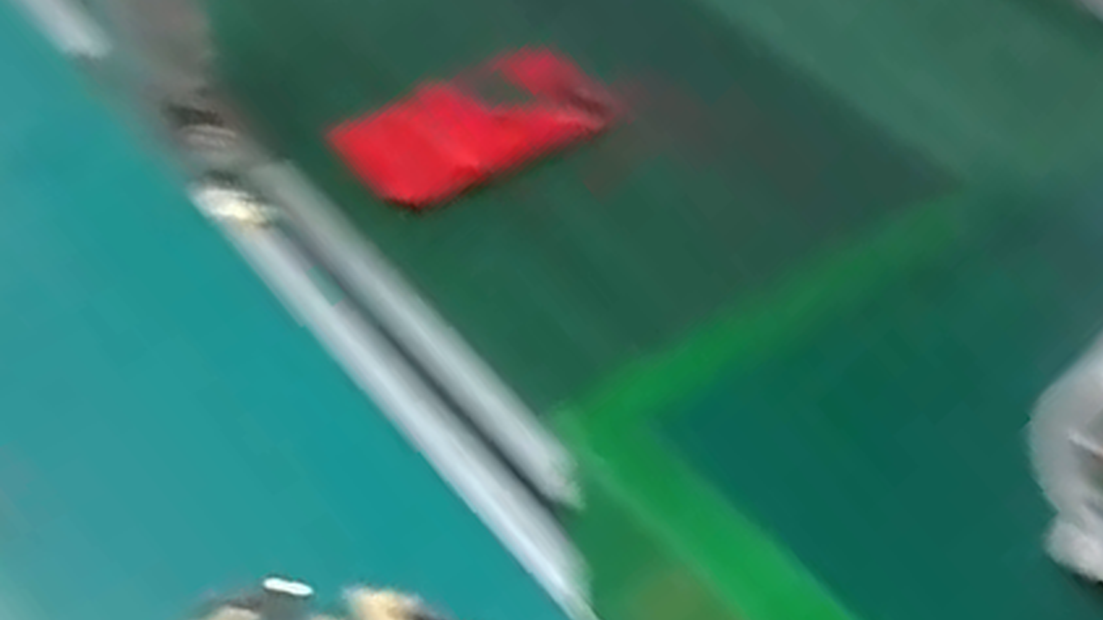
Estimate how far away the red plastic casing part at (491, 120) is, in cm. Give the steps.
Endpoints: (358, 181), (590, 77)
Physical size ≈ 12.3 cm
Size in the image = √((590 - 358)² + (181 - 77)²) = 254 px
Focal length ≈ 1510 px
Distance from the camera = focal length · physical size / size in the image = 1510 · 12.3 / 254 = 73.1 cm
